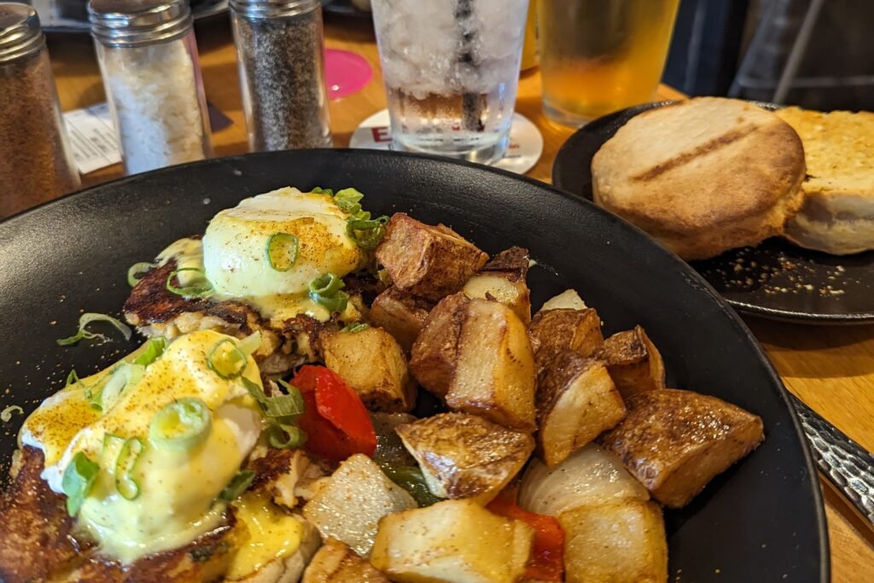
Comparing the red bell pepper piece at <333, 415> and pixel <105, 276>, the smaller distance from the camera belongs to the red bell pepper piece at <333, 415>.
Of the roasted potato cube at <681, 441> and the paper coaster, the shallower in depth is the roasted potato cube.
Pixel <264, 165> is more remote from the camera than the sliced onion at <578, 482> by 0.11 metres.
The direct distance between the sliced onion at <578, 482> and the paper coaster at <509, 161> works out to 0.22 metres.
